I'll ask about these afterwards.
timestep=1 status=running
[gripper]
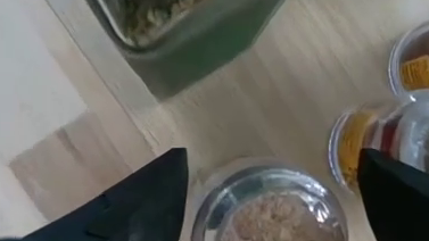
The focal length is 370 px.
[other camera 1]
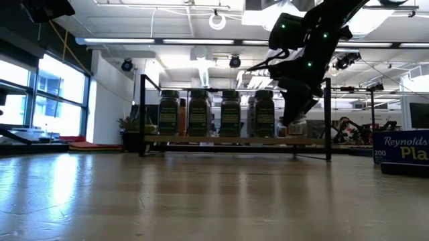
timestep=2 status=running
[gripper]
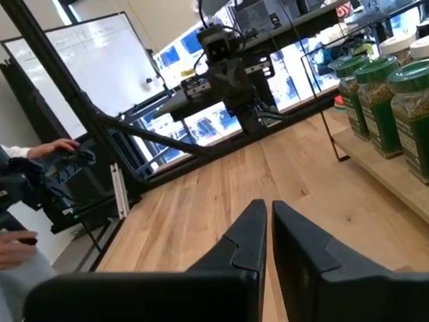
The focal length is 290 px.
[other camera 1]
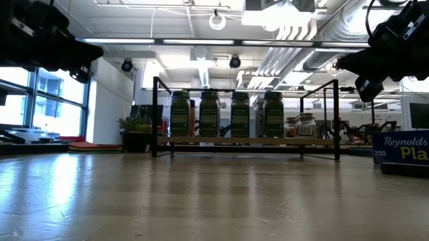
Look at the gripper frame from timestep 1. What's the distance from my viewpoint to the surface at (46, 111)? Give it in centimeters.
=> Roughly 17.8 cm
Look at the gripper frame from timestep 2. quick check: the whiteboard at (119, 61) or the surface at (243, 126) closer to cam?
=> The surface at (243, 126)
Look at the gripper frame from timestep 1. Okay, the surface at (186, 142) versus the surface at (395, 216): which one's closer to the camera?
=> The surface at (395, 216)
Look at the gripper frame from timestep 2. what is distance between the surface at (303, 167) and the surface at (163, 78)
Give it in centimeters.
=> Roughly 327.4 cm
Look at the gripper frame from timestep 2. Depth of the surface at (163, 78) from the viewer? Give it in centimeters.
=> Roughly 352.1 cm
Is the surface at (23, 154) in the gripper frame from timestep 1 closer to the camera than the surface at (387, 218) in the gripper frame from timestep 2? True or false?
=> True
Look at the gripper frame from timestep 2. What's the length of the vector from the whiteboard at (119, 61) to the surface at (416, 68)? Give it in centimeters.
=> Roughly 331.7 cm
